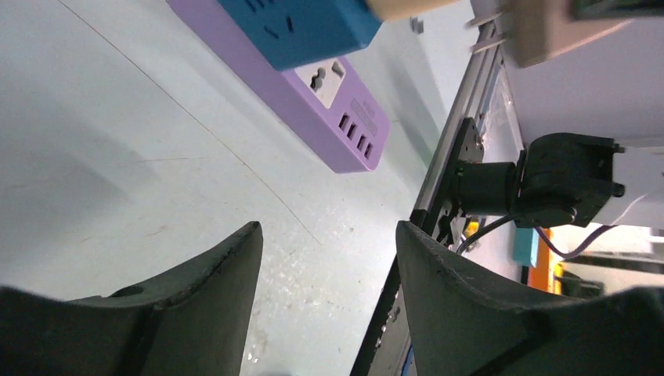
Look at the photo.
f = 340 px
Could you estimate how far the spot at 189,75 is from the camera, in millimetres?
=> 172 millimetres
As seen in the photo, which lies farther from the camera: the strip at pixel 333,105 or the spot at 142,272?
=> the strip at pixel 333,105
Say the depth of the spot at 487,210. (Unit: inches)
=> 14.8 inches
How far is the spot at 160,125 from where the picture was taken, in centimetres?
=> 16.1 centimetres
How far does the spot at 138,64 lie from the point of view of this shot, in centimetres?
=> 15.3 centimetres
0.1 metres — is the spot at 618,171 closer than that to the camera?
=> no
